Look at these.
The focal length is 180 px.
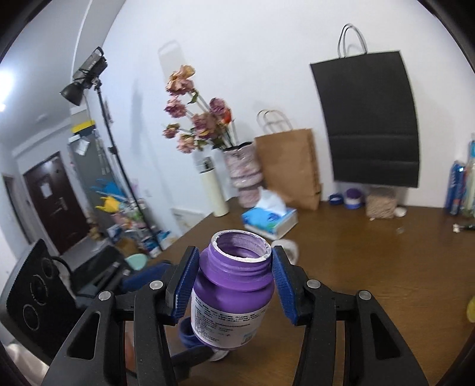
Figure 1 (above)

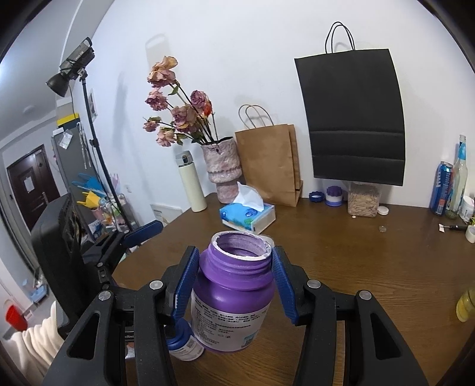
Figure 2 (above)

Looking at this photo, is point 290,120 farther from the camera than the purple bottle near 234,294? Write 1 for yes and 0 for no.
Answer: 1
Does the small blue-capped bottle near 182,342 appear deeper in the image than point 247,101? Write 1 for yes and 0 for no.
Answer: 0
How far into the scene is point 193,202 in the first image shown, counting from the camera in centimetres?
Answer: 118.7 cm.
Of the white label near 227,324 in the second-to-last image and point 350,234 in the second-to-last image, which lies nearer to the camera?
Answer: The white label near 227,324 in the second-to-last image.
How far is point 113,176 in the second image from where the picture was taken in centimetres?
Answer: I'd say 167.3 cm.
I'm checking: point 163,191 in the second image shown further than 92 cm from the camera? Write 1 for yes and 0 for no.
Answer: 1
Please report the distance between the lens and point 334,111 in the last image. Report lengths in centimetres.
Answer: Approximately 34.5 cm.
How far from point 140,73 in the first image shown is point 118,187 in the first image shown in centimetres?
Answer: ~185.3 cm
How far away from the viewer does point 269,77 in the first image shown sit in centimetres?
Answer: Point 269,77 in the first image shown sits about 50.5 cm away.
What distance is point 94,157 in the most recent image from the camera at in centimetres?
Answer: 191.1 cm or so.
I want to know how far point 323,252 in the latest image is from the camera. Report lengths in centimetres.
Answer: About 37.4 cm.
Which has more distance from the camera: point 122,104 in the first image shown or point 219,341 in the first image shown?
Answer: The farther one is point 122,104 in the first image shown.
